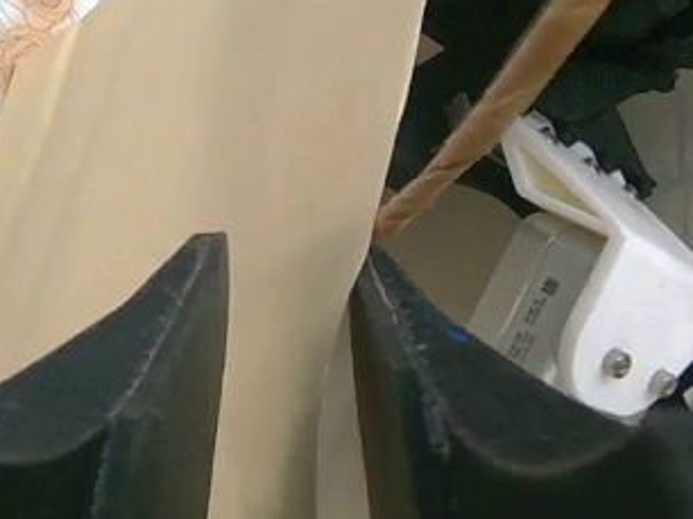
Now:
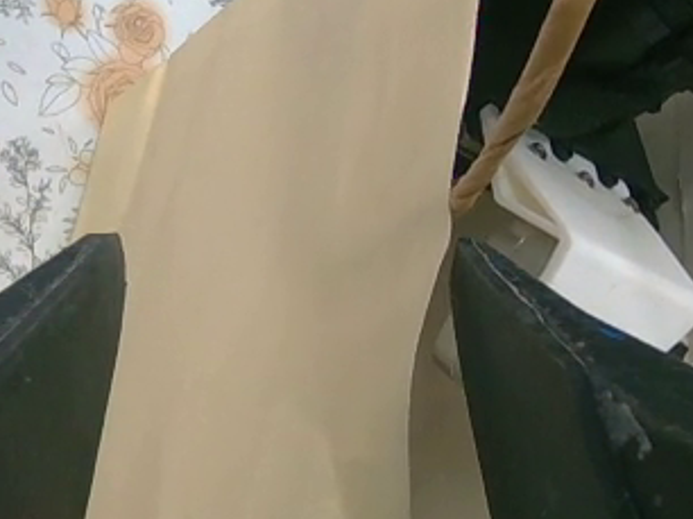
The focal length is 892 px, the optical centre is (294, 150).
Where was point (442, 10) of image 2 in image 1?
moved
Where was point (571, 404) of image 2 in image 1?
on the gripper
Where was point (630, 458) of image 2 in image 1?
on the gripper
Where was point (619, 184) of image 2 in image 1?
moved
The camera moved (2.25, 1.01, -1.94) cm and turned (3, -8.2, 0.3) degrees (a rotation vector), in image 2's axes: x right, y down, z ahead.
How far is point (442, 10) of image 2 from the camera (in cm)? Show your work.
Same point in image 1: it moved, so can't triangulate
Estimated depth ≈ 18.6 cm
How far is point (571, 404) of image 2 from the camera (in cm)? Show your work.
Same point in image 1: it moves with the camera, so can't triangulate
Estimated depth ≈ 8.6 cm
